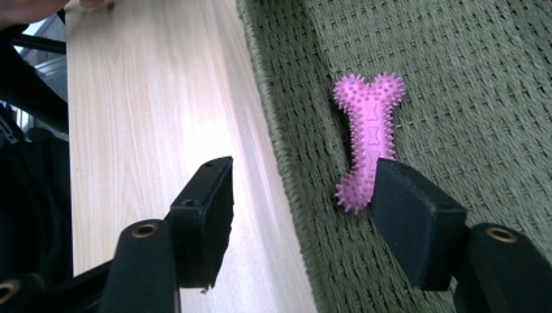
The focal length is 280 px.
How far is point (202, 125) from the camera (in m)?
0.296
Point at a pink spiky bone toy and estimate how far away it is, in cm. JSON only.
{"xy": [369, 140], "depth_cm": 22.2}
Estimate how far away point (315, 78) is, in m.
0.278
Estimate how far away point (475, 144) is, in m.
0.232
